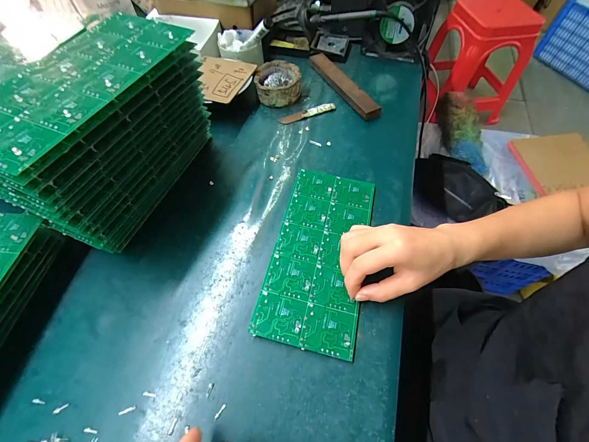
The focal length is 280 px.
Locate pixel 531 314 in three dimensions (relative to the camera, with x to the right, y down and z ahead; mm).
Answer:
(245, 96, 285)

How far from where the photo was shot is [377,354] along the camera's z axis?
27.4 cm

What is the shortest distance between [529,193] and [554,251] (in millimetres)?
614

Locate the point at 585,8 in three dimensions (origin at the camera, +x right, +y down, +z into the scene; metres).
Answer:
(1.795, -1.310, 1.702)

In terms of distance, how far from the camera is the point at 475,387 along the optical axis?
0.323 meters

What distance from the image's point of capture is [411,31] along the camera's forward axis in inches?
19.99

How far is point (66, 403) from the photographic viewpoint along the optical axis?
0.262 metres

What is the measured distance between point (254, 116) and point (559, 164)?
1.097 metres

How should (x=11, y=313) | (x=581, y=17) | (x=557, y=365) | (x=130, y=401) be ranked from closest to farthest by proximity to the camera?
(x=557, y=365)
(x=130, y=401)
(x=11, y=313)
(x=581, y=17)

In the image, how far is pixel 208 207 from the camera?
0.383 metres

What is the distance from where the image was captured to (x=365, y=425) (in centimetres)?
24.5

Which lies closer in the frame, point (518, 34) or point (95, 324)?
point (95, 324)

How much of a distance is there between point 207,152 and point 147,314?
0.831ft

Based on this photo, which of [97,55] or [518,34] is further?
[518,34]

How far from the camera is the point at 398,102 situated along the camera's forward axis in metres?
0.522

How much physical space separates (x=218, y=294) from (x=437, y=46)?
5.932 ft

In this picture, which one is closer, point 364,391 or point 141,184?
point 364,391

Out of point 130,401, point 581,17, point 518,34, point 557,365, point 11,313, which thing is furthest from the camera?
point 581,17

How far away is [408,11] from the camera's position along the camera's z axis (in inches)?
19.31

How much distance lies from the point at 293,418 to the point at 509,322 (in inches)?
10.38

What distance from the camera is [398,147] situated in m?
0.440

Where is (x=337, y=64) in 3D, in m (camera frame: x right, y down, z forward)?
(0.086, -0.315, 0.557)

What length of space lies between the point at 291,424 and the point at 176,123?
1.167 ft
